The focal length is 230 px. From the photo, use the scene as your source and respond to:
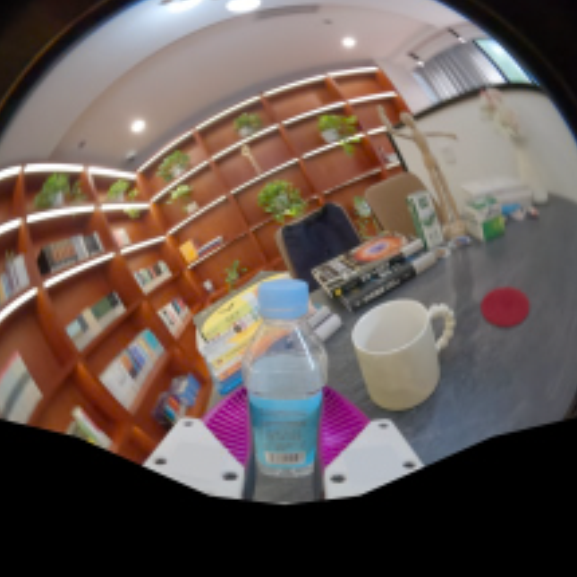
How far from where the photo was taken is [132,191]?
1.741 metres

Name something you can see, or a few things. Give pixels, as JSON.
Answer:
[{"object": "worktop", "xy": [508, 369]}, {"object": "clear water bottle", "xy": [285, 385]}]

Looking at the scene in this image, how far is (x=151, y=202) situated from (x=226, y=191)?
0.888 metres

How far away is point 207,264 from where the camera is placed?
2524 millimetres

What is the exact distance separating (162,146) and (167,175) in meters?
0.373

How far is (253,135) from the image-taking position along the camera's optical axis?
1979mm

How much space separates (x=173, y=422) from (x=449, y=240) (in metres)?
1.795

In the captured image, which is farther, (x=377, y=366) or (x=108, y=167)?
(x=108, y=167)

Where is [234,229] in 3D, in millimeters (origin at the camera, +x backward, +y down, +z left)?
(-2408, -632, 572)

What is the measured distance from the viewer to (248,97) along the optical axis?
5.900ft

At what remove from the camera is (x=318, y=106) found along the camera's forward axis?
1962 millimetres

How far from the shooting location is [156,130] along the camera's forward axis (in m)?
1.648

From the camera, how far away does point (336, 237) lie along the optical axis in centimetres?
102.2

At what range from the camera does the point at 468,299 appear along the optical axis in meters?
0.279

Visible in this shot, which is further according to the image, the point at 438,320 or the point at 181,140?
the point at 181,140

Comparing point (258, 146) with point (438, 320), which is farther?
point (258, 146)

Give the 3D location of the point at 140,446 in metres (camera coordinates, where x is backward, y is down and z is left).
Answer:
(-0.953, 0.974, 0.908)

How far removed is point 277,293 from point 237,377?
0.289 metres
